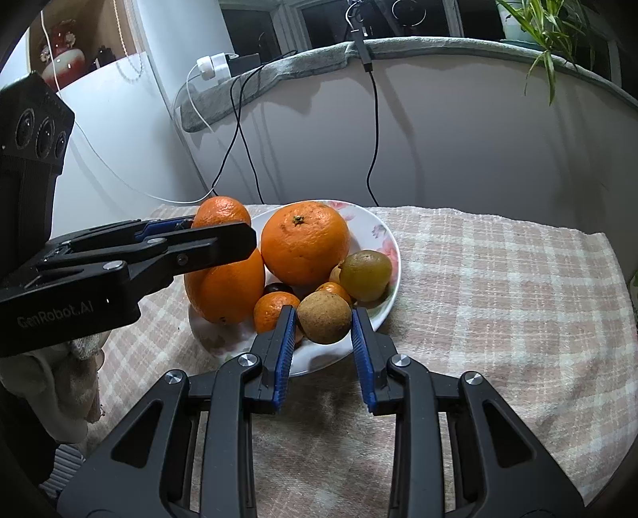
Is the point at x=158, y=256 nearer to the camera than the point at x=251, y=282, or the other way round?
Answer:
The point at x=158, y=256.
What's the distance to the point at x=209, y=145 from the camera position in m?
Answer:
0.503 m.
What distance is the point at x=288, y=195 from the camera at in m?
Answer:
0.529 m.
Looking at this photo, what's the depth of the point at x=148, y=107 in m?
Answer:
0.400 m.
